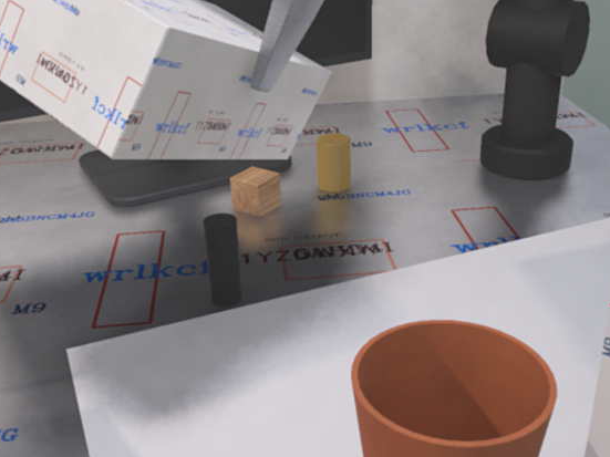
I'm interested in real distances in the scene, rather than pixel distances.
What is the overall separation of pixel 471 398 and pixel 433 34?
0.774 metres

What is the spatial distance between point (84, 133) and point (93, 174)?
0.548 m

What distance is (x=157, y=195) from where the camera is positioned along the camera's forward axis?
0.796 m

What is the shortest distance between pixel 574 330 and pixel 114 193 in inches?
18.91

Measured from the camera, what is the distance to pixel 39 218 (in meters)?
0.770

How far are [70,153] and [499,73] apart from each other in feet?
2.018

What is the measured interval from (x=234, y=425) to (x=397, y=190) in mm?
392

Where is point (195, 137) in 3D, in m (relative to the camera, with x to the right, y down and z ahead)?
(-0.053, -0.044, 0.363)

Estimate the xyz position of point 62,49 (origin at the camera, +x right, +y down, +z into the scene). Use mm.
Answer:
(-104, -77, 321)

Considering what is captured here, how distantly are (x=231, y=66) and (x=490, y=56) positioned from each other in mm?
517

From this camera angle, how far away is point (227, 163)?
2.840 ft

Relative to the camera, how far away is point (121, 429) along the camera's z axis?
48.0 cm

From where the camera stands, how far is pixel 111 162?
880 mm

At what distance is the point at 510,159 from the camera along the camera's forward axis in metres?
0.813

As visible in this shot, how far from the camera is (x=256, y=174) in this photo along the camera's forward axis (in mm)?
765

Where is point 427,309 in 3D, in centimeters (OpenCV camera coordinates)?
(9.7, 6.4, 59.5)

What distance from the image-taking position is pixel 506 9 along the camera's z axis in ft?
2.557

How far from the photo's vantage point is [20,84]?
1.091ft
